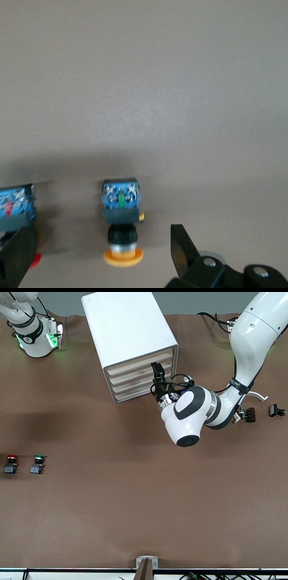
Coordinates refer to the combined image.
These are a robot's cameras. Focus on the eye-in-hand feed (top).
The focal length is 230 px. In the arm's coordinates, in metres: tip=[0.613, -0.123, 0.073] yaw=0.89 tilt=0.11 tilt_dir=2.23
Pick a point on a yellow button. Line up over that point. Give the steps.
Yellow button: at (122, 225)
Going straight down, the gripper lands at: (104, 206)
Offset right in the image ≈ 0.017 m
Offset up in the image ≈ -0.020 m
Image right, in the arm's axes = (cos(yaw), sin(yaw)) = (cos(0.89), sin(0.89)) = (0.629, 0.777)
Image up, in the arm's axes = (-sin(yaw), cos(yaw)) = (-0.777, 0.629)
Move = offset right · image right + offset up · image up = 0.017 · (0.629, 0.777) + (-0.020) · (-0.777, 0.629) = (0.026, 0.001) m
Target = tip + move = (0.613, -0.123) + (0.026, 0.001) = (0.639, -0.122) m
Length of the move = √(0.026² + 0.001²) = 0.026 m
Lined up before the move (within 0.02 m)? 0.026 ≥ 0.02, so no
